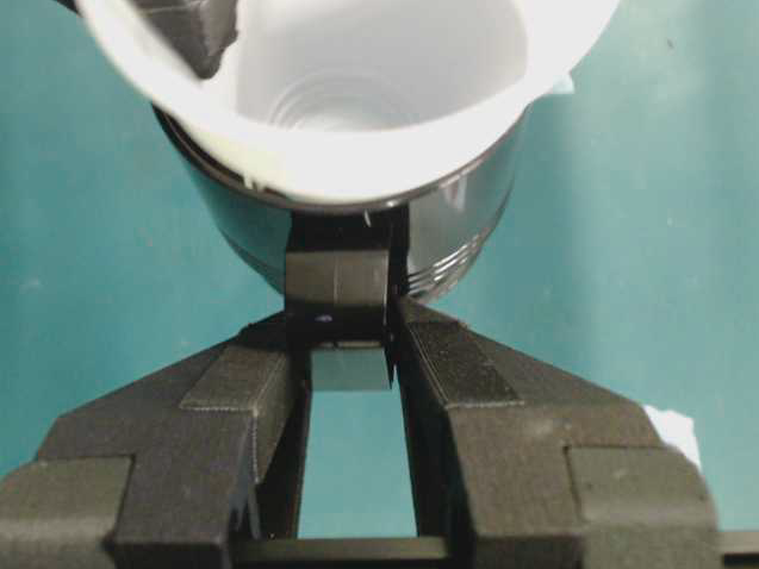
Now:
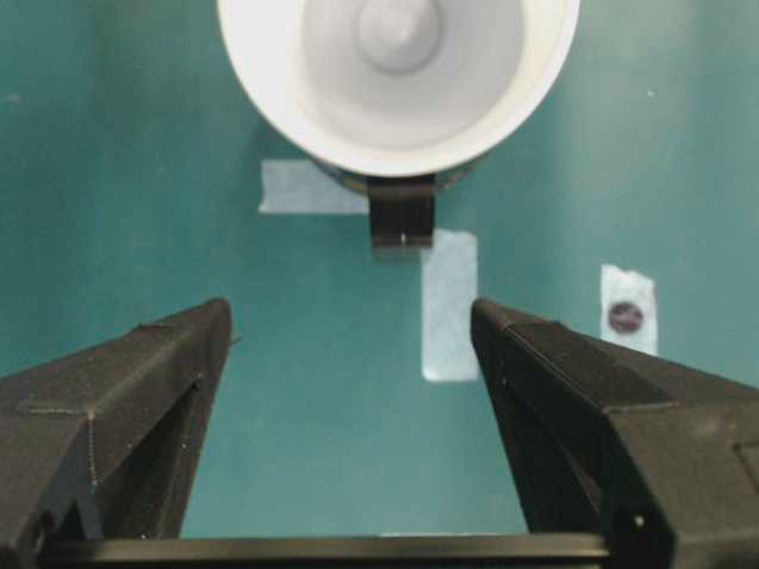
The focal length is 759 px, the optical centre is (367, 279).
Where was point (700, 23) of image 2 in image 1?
[718, 144]
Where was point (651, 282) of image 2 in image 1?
[693, 424]
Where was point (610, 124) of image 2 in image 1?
[634, 260]
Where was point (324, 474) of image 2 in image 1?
out of view
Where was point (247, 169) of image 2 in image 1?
hidden
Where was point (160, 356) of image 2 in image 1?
on the gripper
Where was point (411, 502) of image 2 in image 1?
out of view
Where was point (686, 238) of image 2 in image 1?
[726, 374]
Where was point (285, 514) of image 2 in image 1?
out of view
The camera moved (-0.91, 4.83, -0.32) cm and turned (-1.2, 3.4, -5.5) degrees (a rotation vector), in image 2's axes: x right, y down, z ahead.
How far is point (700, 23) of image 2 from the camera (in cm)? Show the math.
Same point in image 1: (718, 144)
Lens distortion: small
Without the rotation = (718, 144) rotated by (1.2, -3.4, 5.5) degrees = (678, 163)
Shift in y = 163 − 23 = 140 px
Pixels from centre = 163 − 279 = -116 px
Depth = (focal length × move down − pixels from centre × move ahead) ÷ shift = (759 × 4.83 − (-116) × (-0.32)) ÷ 140 = (3665.97 − 37.12) ÷ 140 = 3628.85 ÷ 140 = 25.9 cm
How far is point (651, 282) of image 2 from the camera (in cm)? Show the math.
Same point in image 1: (693, 424)
Lens distortion: small
Without the rotation = (693, 424) rotated by (1.2, -3.4, 5.5) degrees = (626, 432)
Shift in y = 432 − 282 = 150 px
Pixels from centre = 432 − 279 = 153 px
Depth = (focal length × move down − pixels from centre × move ahead) ÷ shift = (759 × 4.83 − 153 × (-0.32)) ÷ 150 = (3665.97 − (-48.96)) ÷ 150 = 3714.93 ÷ 150 = 24.8 cm
